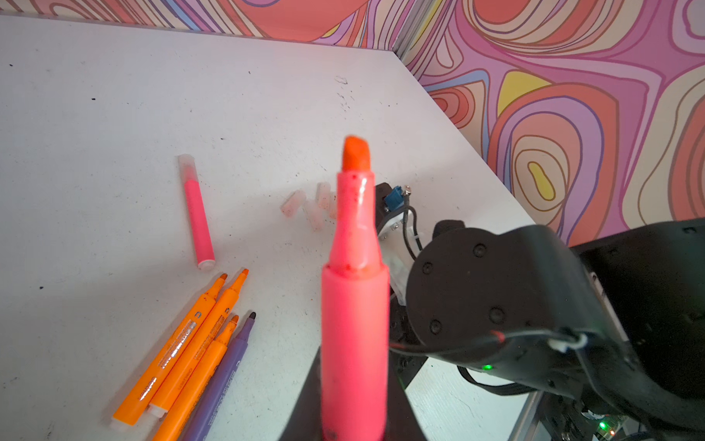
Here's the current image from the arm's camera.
Operator: What is the depth value of the surface at (47, 392), in inches? Round it.
Robot: 7
Operator: Of the surface at (639, 187) and the surface at (143, 68), which sits deeper in the scene?
Robot: surface at (639, 187)
Operator: Distance of the surface at (265, 90) from the lens, in inches? Round it.
Robot: 17
Operator: How much further from the camera does the surface at (170, 122) appear to be than the surface at (303, 416), in inches? Round it.
Robot: 10
Operator: Could you estimate how far the surface at (250, 47) is from the camera, in inches? Round it.
Robot: 19
